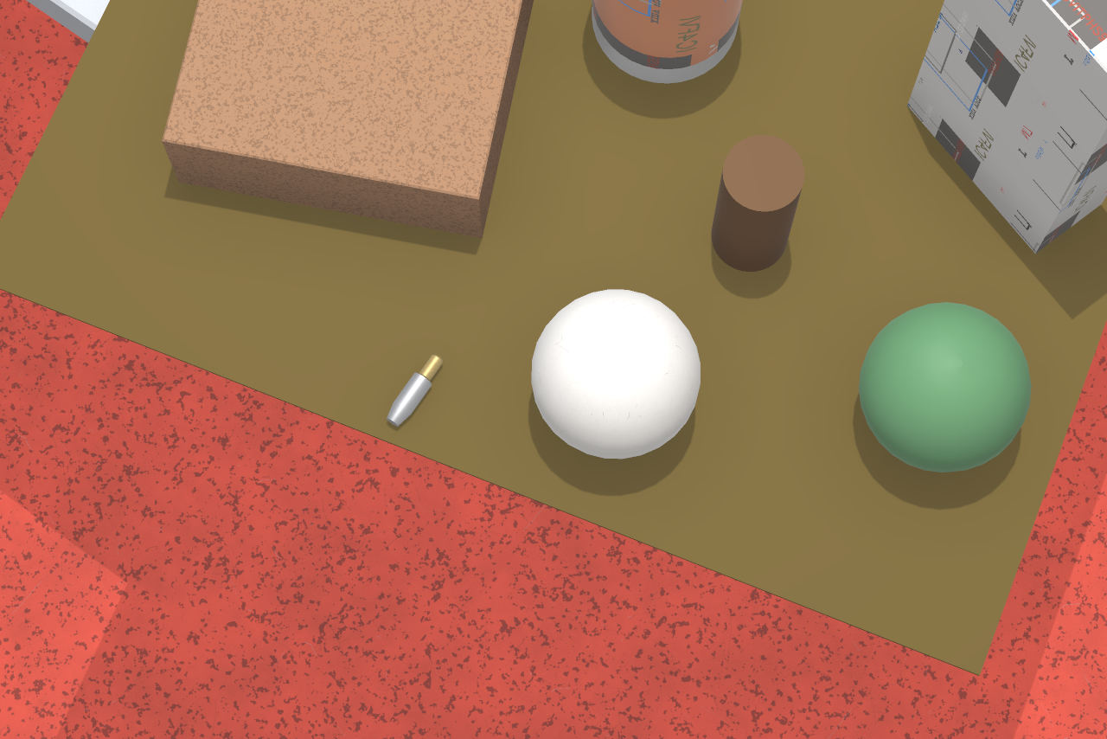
The scene depth at the plug near (413, 391) is 99.0cm.
Relative to the camera, the cylinder near (757, 202) sits at a depth of 94.7cm.
Taking depth into account, the plug near (413, 391) and the ball near (944, 387) are 21.3cm apart.
The ball near (944, 387) has a depth from the camera of 93.2cm.
The distance between the lens and the spot at pixel (1053, 477) is 180.8cm.
In this image, the depth of the spot at pixel (387, 167) is roughly 97.7cm.
From the look of it, the spot at pixel (237, 573) is 178.8cm from the camera.
